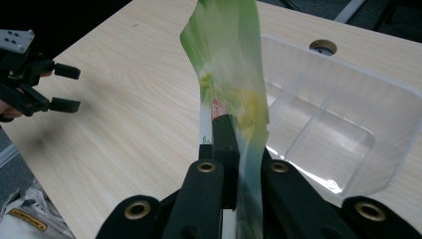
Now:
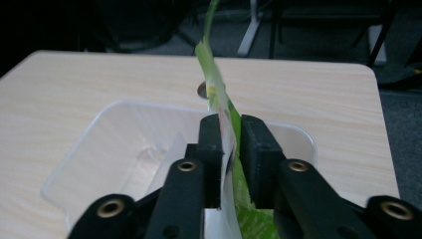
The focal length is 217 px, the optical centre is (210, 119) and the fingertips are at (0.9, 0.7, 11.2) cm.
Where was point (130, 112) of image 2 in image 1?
[266, 45]
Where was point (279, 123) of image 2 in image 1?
[397, 84]
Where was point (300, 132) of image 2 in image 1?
[413, 96]
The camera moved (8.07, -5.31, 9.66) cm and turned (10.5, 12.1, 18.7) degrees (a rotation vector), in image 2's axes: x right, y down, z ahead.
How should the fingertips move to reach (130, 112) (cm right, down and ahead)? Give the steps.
In image 1: (266, 45)
Lens distortion: small
With the camera's turn undone = (266, 45) rotated by (-10.5, -12.1, -18.7) degrees = (200, 82)
Shift in x = 200 - 130 = 70 px
Pixels from centre = 200 - 210 = -10 px
Depth = (focal length * move right - pixels from centre * move ahead) / shift = (217 * 8.07 - (-10) * 9.66) / 70 = (1751.19 - (-96.6)) / 70 = 1847.79 / 70 = 26.4 cm
Right of the camera = (x - centre x) * depth / focal length = (130 - 210) * 26.4 / 217 = -9.7 cm
Down from the camera = (y - centre y) * depth / focal length = (112 - 119) * 26.4 / 217 = -0.9 cm
Offset = (right, down, depth) - fingertips = (-9.7, -0.9, 26.4) - (0.9, 0.7, 11.2) = (-10.6, -1.6, 15.2) cm
Between the fingers? no
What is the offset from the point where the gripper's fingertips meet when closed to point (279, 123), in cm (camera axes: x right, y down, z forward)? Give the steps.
In image 1: (397, 84)
Lens distortion: small
With the camera's turn undone = (397, 84) rotated by (-10.5, -12.1, -18.7) degrees = (314, 83)
Shift in y = 83 - 123 = -40 px
Pixels from centre = 83 - 119 = -36 px
Depth = (focal length * move down - pixels from centre * move ahead) / shift = (217 * (-5.31) - (-36) * 9.66) / (-40) = (-1152.27 - (-347.76)) / (-40) = -804.51 / (-40) = 20.1 cm
Right of the camera = (x - centre x) * depth / focal length = (279 - 210) * 20.1 / 217 = 6.4 cm
Down from the camera = (y - centre y) * depth / focal length = (123 - 119) * 20.1 / 217 = 0.4 cm
Offset = (right, down, depth) - fingertips = (6.4, 0.4, 20.1) - (0.9, 0.7, 11.2) = (5.5, -0.3, 8.9) cm
Between the fingers? no
